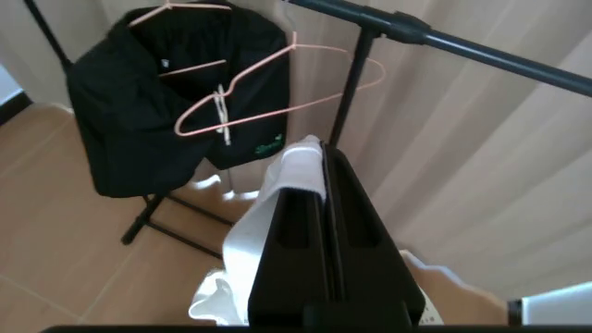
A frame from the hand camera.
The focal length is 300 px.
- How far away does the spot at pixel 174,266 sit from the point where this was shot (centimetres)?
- The camera is 136.4 centimetres from the spot at pixel 174,266.
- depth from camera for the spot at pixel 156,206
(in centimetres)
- That's 150.3 centimetres.
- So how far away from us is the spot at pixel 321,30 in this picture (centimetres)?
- 73.6 centimetres, roughly.
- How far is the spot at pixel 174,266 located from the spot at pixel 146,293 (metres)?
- Around 0.150 metres.
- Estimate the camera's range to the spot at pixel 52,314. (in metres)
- Close to 1.208 metres.
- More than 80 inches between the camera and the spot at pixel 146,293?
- No
